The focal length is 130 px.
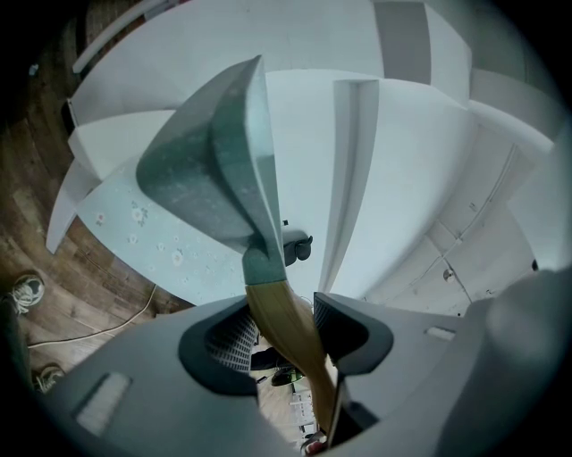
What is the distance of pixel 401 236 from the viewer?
1.411m

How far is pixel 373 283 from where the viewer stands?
2839 millimetres

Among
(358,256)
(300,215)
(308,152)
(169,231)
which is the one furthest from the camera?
(358,256)

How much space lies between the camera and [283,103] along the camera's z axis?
0.499m

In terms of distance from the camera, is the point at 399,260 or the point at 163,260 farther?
the point at 399,260

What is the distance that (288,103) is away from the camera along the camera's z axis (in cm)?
50.2

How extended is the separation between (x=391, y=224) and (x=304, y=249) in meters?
0.923

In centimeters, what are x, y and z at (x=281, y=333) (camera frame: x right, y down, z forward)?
(-0.2, 7.1, 7.8)

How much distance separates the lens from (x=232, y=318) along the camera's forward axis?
0.074 metres

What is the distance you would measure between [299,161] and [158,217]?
0.743 m

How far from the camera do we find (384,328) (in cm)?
4.8

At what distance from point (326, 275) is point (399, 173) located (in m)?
1.732

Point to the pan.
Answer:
(215,162)

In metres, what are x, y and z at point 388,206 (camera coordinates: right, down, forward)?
(0.840, -0.186, 0.927)

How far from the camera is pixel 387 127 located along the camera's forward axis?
19.19 inches

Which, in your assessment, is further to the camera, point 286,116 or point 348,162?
point 348,162

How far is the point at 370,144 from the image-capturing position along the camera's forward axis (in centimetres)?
57.8

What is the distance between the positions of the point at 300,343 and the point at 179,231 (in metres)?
0.218
